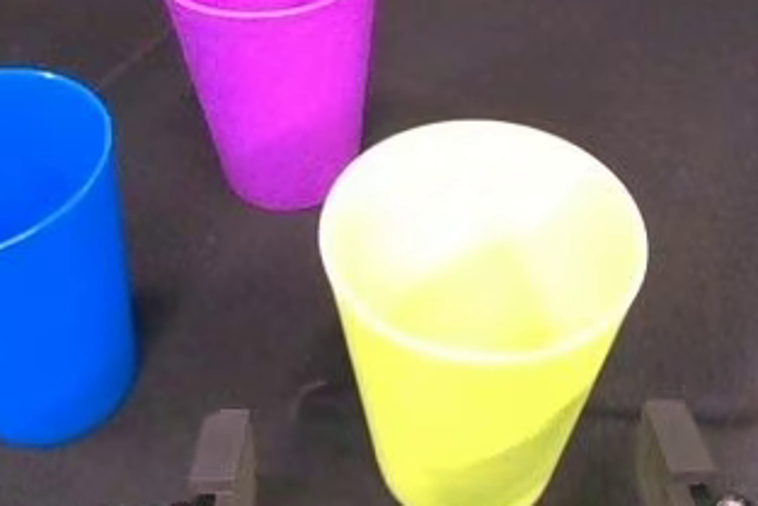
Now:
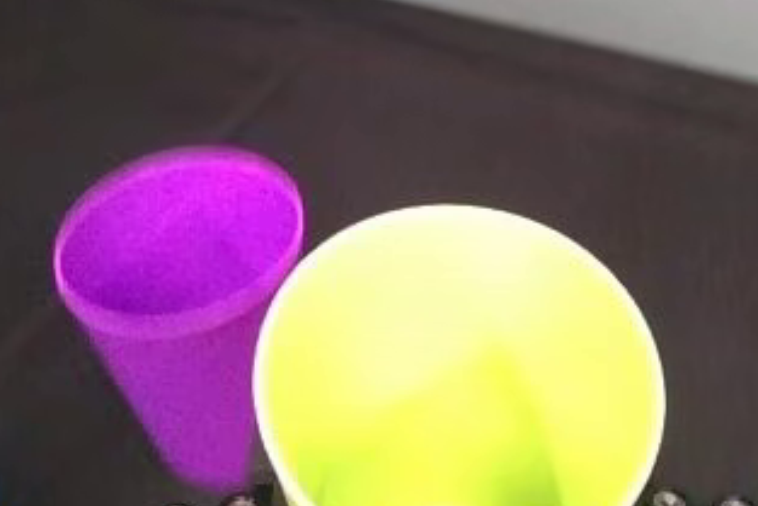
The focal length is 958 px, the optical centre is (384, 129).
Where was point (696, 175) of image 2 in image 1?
out of view
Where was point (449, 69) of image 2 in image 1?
out of view
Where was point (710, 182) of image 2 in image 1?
[733, 0]
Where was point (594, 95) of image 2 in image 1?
out of view
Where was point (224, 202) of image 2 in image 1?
out of view
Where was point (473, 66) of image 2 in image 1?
out of view
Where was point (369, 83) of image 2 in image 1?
out of view
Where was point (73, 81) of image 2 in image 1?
out of view
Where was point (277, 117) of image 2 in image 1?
out of view
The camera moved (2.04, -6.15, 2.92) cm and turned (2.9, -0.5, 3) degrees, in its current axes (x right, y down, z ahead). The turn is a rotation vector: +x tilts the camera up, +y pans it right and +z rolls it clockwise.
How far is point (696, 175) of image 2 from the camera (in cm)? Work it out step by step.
In image 1: out of view, so can't triangulate
Estimated depth ≈ 36.9 cm
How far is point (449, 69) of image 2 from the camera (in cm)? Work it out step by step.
In image 1: out of view, so can't triangulate
Estimated depth ≈ 43.6 cm
